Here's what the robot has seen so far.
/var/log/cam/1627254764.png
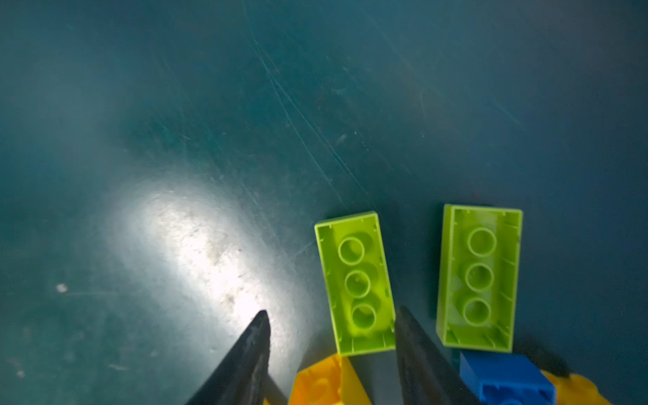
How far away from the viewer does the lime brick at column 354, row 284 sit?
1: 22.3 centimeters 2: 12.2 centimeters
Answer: 2
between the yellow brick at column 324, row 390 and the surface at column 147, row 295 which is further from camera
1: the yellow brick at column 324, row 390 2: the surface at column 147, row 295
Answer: 2
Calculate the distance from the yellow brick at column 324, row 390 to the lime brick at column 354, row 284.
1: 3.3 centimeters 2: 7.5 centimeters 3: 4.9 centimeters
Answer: 3
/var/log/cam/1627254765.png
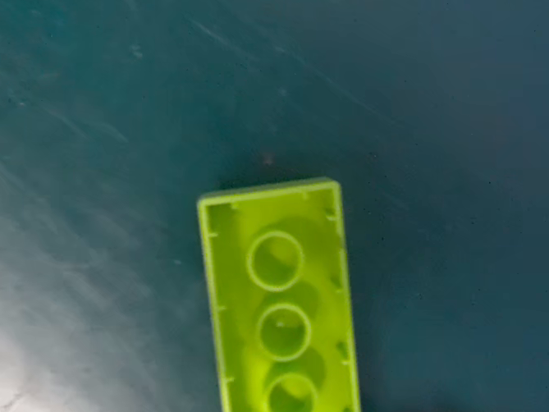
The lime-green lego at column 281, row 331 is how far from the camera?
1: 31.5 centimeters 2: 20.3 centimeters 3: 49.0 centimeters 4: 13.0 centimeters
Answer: 4
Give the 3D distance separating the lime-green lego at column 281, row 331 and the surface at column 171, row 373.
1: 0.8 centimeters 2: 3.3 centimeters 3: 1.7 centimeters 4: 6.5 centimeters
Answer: 2
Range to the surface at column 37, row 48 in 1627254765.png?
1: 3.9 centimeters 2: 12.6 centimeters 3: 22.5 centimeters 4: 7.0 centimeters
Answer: 2
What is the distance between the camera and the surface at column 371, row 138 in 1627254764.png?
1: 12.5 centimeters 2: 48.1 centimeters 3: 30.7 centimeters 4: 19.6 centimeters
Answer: 1
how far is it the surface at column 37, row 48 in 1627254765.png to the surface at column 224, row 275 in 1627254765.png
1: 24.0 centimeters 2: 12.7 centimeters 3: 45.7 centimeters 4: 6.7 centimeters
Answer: 4
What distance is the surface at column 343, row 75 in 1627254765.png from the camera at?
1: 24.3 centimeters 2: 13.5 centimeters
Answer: 2
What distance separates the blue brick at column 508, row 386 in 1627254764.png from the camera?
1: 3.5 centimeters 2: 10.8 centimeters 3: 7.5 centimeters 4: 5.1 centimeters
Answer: 2
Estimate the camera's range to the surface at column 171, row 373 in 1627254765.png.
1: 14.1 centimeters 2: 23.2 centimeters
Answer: 1
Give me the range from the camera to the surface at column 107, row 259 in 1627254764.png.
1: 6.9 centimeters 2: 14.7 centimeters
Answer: 2
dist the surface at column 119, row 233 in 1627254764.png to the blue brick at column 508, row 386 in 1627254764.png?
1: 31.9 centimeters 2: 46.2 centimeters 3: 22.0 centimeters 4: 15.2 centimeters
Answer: 3
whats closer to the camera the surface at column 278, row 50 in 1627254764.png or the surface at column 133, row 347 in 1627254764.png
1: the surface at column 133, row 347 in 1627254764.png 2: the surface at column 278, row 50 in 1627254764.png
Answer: 2
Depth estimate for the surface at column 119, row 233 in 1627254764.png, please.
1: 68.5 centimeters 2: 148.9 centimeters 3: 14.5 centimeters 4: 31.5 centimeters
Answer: 3
